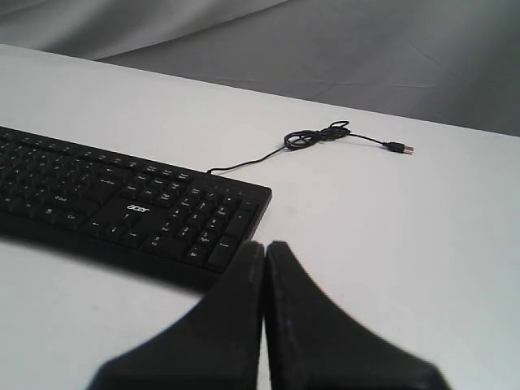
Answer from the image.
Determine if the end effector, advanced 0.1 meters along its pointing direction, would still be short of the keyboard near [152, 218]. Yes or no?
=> Yes
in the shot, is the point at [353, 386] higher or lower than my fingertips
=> The point at [353, 386] is lower in the shot.
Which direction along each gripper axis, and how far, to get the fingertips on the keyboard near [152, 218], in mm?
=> Move 98 millimeters to the left, 90 millimeters down and 234 millimeters forward.
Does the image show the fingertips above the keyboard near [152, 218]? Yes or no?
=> No.
